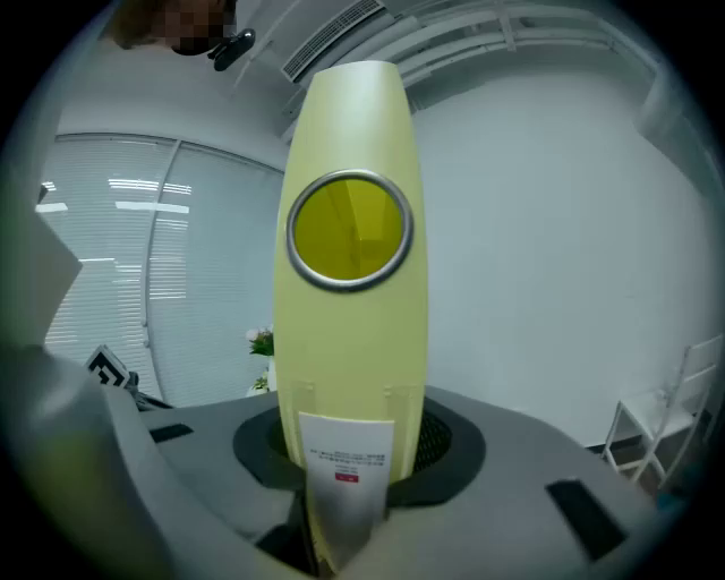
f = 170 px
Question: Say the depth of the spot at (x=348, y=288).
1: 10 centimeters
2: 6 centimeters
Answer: 2

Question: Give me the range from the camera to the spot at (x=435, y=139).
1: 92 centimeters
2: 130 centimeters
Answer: 1

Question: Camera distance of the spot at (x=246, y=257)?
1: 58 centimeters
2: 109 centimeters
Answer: 2

